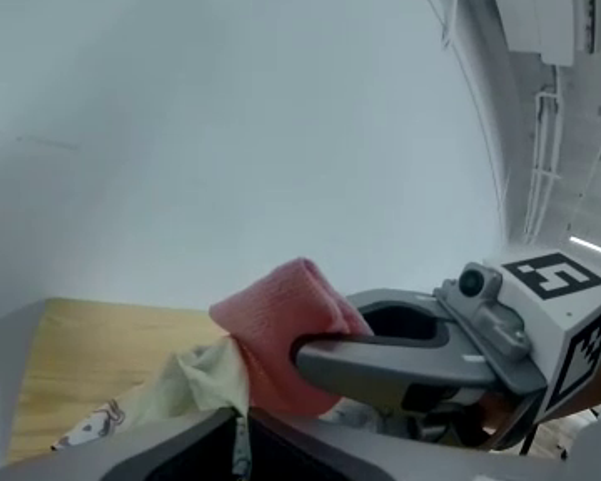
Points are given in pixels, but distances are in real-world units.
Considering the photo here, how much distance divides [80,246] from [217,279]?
0.27 metres

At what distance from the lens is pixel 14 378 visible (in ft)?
0.74

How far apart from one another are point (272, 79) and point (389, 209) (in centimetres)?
57.7

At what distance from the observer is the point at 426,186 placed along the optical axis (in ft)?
3.48

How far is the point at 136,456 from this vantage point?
0.04m

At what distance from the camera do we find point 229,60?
0.42m

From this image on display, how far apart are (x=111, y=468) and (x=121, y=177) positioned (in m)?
0.42

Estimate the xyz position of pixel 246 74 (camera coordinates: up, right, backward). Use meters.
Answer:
(0.326, -0.090, -0.449)

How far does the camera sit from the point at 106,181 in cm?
32.2

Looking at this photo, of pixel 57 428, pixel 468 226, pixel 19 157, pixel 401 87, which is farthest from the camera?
pixel 468 226

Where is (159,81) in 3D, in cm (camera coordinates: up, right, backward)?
(27.3, -21.4, -34.6)

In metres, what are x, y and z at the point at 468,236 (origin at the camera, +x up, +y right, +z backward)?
(0.057, 1.160, -1.674)

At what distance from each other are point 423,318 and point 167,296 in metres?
0.43

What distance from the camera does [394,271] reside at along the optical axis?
1.03 meters

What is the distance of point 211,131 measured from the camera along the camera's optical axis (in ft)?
1.41

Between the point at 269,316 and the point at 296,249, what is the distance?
50.3 centimetres

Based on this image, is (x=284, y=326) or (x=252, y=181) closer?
(x=284, y=326)

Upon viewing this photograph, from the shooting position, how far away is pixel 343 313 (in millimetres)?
128

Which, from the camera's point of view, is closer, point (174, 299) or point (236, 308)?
point (236, 308)

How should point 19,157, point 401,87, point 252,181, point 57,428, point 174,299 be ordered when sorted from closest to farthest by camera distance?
point 57,428
point 19,157
point 174,299
point 252,181
point 401,87

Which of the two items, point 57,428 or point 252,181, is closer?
point 57,428

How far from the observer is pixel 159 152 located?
374mm

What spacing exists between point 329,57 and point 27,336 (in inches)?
34.39
